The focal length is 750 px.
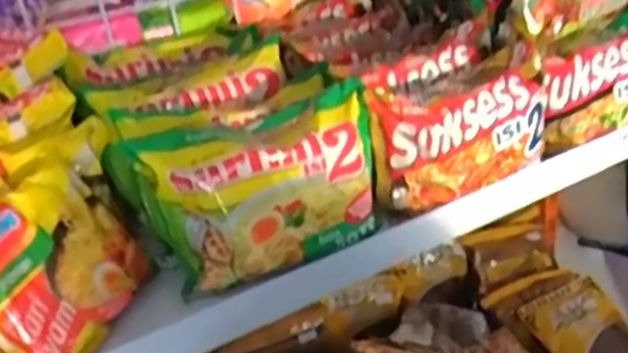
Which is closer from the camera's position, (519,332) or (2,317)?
(2,317)

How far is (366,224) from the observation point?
1.784 ft

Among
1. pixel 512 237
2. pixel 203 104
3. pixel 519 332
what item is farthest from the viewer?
pixel 512 237

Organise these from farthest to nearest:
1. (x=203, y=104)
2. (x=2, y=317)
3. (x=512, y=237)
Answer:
(x=512, y=237) → (x=203, y=104) → (x=2, y=317)

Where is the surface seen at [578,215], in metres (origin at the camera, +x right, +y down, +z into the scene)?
(0.375, 0.054, 1.037)

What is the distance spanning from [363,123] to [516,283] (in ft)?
1.721

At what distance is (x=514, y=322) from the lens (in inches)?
36.82

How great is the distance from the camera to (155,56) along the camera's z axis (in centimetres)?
69.6

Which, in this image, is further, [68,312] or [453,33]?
[453,33]

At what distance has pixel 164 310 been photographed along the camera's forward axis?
1.685 feet

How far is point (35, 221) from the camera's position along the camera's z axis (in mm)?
485

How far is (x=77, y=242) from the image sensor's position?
1.629 feet

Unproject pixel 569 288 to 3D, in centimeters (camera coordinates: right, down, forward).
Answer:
(33.8, 14.8, 96.2)

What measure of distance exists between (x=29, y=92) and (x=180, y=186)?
14.7 cm

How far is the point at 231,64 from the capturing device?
62.5 centimetres

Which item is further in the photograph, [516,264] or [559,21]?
[516,264]

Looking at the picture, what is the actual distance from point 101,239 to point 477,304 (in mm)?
630

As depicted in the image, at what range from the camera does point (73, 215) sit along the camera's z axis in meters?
0.504

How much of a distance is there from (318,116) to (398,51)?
16.2cm

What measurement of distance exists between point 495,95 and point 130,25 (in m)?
0.355

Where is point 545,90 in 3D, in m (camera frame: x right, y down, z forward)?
(0.182, -0.068, 0.583)

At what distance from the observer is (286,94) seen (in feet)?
1.918

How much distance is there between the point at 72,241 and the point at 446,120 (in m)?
0.261
